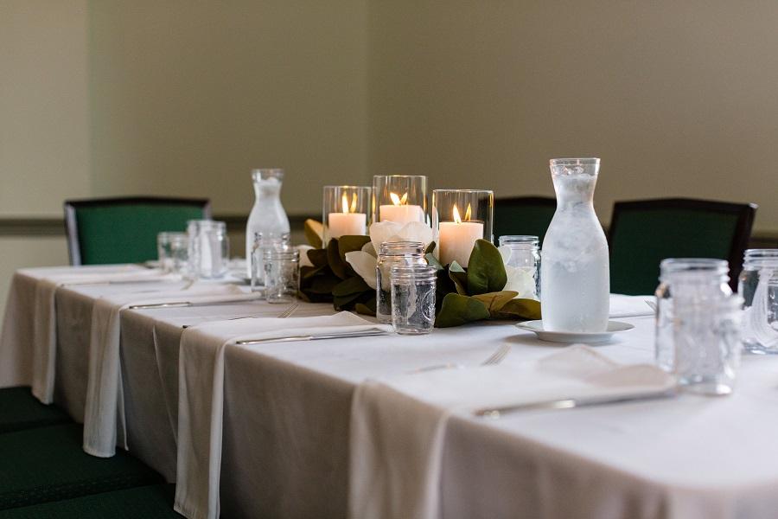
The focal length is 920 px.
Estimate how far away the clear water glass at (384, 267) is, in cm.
134.2
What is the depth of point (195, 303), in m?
1.654
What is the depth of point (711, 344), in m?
0.873
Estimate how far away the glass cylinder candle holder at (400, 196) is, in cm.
161.0
